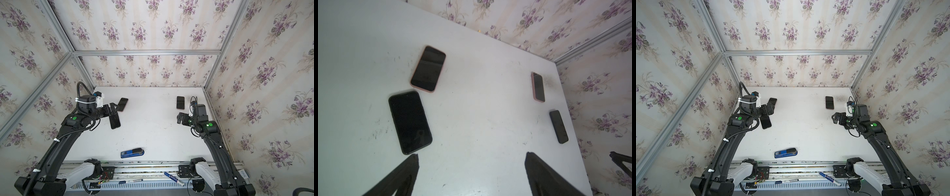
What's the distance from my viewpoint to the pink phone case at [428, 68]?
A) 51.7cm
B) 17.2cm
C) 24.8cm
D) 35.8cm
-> D) 35.8cm
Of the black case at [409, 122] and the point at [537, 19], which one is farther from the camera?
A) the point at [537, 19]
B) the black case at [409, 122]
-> A) the point at [537, 19]
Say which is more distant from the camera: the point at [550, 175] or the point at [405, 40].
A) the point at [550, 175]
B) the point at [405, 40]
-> B) the point at [405, 40]
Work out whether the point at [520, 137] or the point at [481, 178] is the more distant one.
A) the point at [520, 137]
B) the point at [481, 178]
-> A) the point at [520, 137]
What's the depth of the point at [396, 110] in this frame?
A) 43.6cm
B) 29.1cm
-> B) 29.1cm
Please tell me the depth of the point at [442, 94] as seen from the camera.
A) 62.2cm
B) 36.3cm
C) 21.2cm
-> B) 36.3cm
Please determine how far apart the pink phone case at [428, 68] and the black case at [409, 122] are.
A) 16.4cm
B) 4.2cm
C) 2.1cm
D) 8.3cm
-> A) 16.4cm
